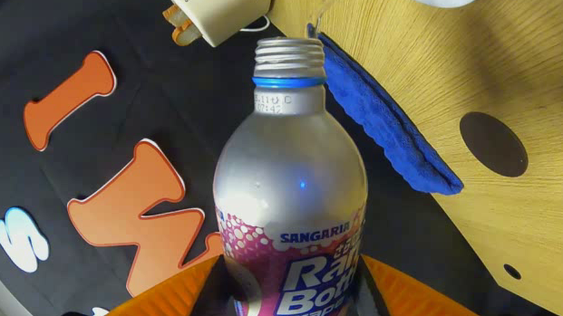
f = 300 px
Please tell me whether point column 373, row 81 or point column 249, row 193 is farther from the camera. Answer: point column 373, row 81
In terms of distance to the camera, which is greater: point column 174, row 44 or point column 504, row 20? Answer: point column 174, row 44
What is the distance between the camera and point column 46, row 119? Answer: approximately 51.5 cm
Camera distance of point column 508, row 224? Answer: approximately 32.7 cm
